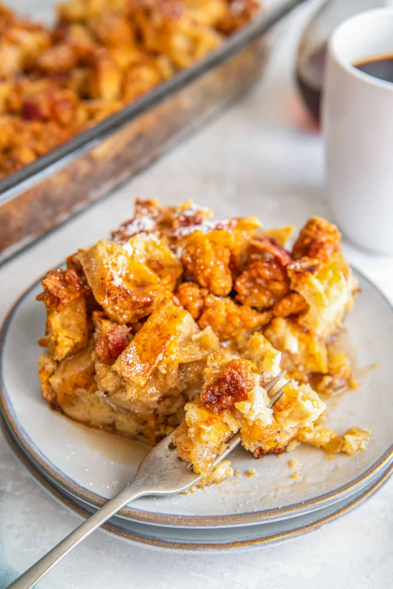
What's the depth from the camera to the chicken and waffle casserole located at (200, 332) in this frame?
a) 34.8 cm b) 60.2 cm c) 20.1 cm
a)

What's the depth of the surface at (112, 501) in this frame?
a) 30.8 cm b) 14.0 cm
a)

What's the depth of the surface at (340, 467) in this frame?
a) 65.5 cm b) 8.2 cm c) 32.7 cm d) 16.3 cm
c)

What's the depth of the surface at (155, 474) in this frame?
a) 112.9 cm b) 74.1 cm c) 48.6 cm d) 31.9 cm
d)

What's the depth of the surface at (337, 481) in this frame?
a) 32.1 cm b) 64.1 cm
a)

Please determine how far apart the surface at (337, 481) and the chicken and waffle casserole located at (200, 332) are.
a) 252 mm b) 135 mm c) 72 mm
c)

